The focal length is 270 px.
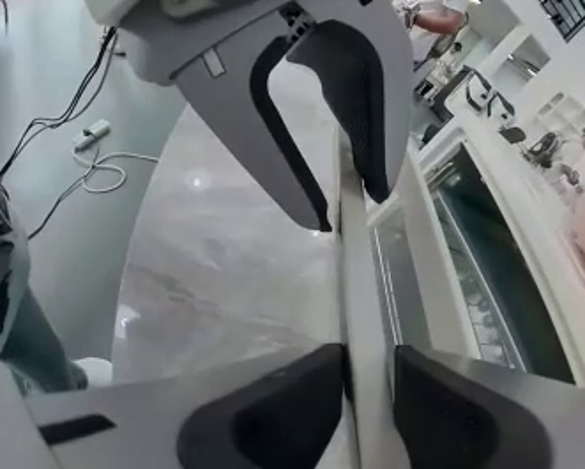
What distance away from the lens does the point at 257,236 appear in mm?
369

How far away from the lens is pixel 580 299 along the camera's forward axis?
0.092m

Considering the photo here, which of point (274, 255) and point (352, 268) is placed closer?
point (352, 268)

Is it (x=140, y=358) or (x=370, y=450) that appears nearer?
(x=370, y=450)

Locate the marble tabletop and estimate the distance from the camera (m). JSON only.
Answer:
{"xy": [207, 261], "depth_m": 0.319}

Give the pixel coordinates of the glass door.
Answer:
[490,280]

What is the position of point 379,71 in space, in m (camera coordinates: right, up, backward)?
(0.037, 0.076, -0.106)

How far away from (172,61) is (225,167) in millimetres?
323

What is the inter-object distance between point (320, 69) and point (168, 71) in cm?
8.2

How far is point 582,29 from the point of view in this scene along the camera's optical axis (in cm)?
190.0

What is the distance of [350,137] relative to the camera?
5.61 inches

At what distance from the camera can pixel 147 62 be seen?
0.092 meters

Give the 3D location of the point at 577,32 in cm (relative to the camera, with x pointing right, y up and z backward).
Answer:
(442.9, 339.5, -201.5)

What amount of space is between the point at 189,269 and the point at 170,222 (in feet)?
0.211

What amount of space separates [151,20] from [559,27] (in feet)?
19.352

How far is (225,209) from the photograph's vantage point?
1.210 feet

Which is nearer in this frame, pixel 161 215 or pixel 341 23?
pixel 341 23

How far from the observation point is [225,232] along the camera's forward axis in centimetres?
35.0

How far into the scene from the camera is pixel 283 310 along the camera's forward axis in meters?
0.325
